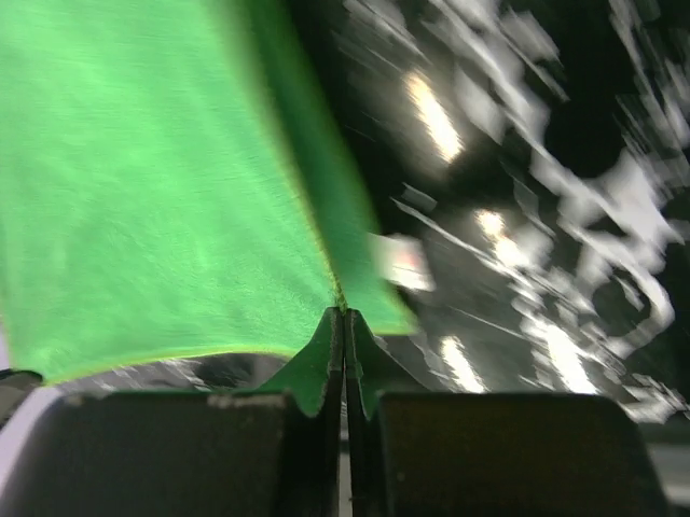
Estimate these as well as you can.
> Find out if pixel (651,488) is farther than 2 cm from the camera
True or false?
true
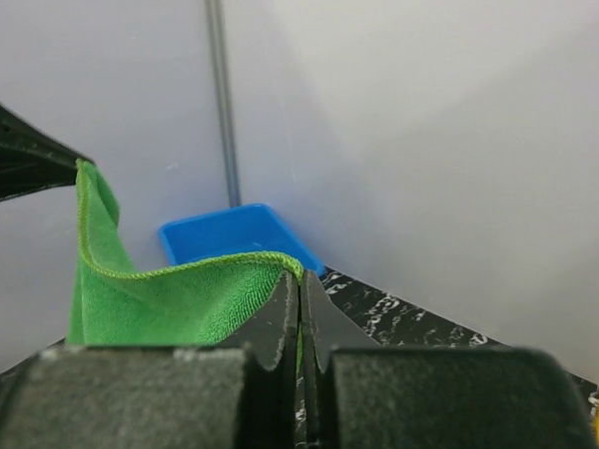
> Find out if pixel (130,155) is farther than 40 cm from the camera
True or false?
true
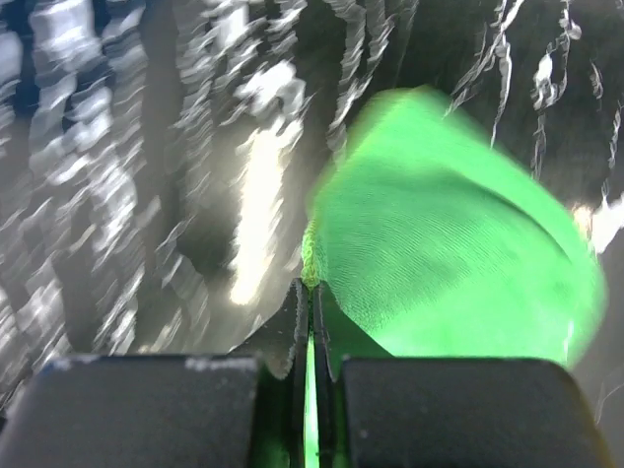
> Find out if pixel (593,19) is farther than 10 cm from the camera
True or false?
true
